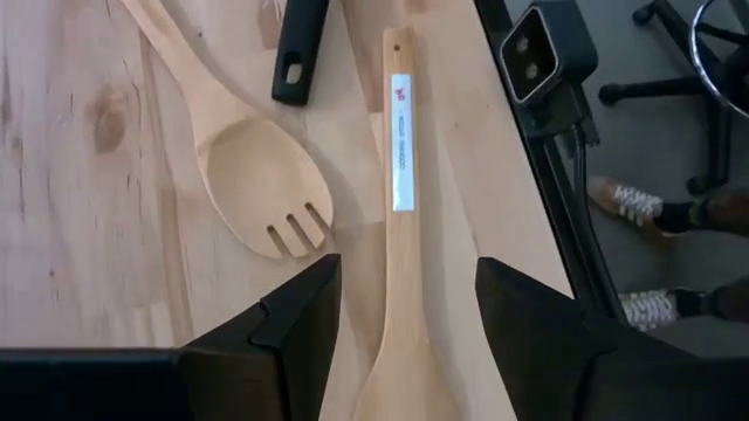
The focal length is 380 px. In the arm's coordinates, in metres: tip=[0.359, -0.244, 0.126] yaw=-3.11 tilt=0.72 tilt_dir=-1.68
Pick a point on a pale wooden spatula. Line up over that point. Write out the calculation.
Pale wooden spatula: pixel (399, 222)
Where the gripper would land: (370, 317)
Error right in the image ≈ 0.016 m
Error up in the image ≈ 0.054 m
Image right, in the arm's axes = (cos(yaw), sin(yaw)) = (cos(-3.11), sin(-3.11)) = (-1.000, -0.032)
Image up, in the arm's axes = (-sin(yaw), cos(yaw)) = (0.032, -1.000)
Move = error right · image right + error up · image up = 0.016 · (-1.000, -0.032) + 0.054 · (0.032, -1.000) = (-0.014, -0.055) m
Target = tip + move = (0.359, -0.244) + (-0.014, -0.055) = (0.345, -0.299) m
Length of the move = √((-0.014)² + (-0.055)²) = 0.057 m
Already lined up (within 0.02 m)? 0.057 ≥ 0.02, so no
